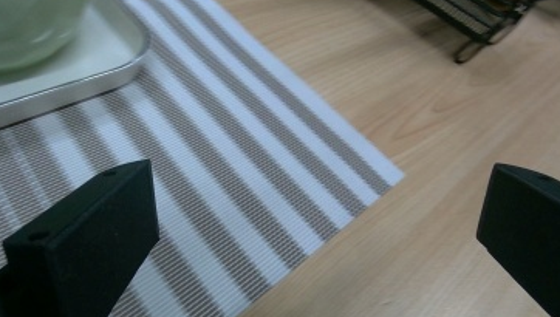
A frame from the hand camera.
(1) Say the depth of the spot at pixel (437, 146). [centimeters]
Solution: approximately 22.0 cm
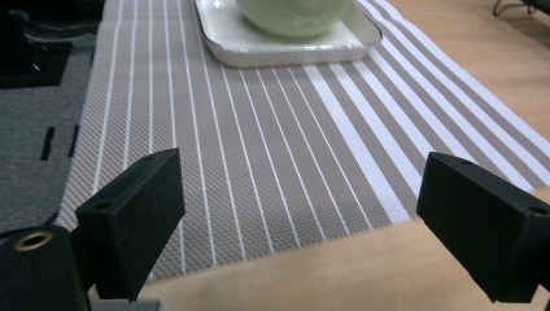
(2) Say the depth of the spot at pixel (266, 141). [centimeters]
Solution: approximately 17.0 cm
